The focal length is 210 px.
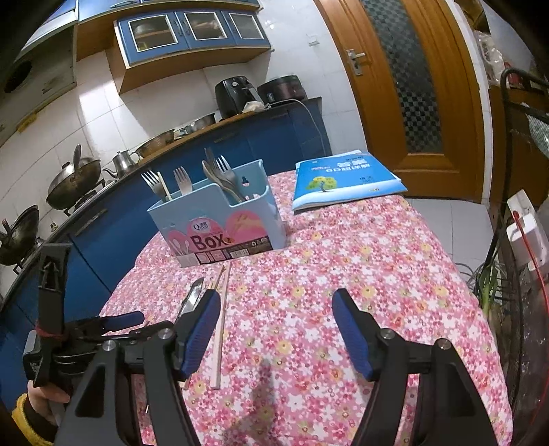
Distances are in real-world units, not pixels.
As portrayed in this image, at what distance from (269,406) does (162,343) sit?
10.7 cm

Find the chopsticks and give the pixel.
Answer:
(221, 309)

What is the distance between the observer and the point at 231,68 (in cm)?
124.2

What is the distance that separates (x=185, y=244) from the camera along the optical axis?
0.301 meters

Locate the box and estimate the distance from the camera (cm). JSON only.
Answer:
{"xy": [219, 223], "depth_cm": 26.9}

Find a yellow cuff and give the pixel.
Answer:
(22, 417)

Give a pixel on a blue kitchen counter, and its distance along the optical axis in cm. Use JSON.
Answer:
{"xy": [240, 137], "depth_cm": 88.7}

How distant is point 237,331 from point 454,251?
1.115m

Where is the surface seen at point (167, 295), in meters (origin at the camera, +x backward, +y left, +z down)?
(-0.276, 0.159, 0.084)

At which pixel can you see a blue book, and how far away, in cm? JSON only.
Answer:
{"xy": [343, 182], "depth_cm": 36.5}

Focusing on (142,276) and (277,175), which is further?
(277,175)

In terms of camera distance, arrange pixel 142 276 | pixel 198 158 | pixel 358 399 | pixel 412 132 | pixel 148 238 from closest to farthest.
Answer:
pixel 358 399 → pixel 142 276 → pixel 148 238 → pixel 198 158 → pixel 412 132

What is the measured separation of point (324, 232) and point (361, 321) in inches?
8.60

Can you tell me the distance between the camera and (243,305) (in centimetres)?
21.6

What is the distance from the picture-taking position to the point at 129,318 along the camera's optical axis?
20.8cm

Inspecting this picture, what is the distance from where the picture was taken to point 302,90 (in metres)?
1.210

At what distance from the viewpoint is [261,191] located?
0.994 ft

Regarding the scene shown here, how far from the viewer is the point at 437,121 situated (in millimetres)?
823

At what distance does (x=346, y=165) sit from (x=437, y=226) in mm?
931

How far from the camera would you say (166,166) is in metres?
0.672

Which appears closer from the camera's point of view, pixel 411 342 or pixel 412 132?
pixel 411 342

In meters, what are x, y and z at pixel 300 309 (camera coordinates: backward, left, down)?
(-0.189, -0.023, 0.067)
